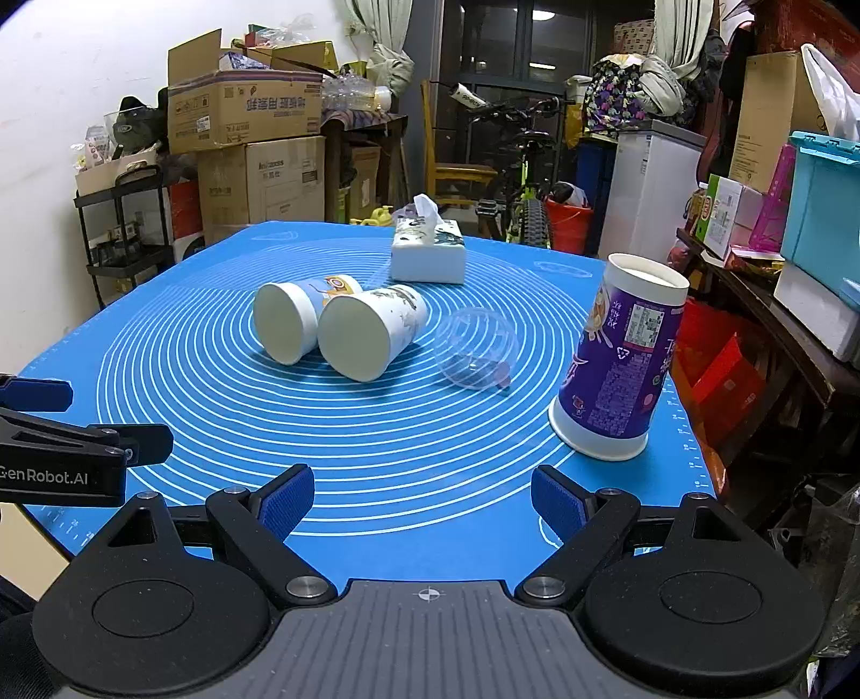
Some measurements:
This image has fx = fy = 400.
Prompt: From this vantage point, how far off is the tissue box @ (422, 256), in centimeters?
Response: 45.7

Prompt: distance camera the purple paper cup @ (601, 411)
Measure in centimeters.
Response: 24.0

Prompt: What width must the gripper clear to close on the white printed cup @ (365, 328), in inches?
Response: 2.4

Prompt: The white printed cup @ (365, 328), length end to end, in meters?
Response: 0.088

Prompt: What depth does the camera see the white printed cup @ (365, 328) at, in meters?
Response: 0.286

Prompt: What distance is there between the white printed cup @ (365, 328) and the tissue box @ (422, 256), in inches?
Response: 8.1

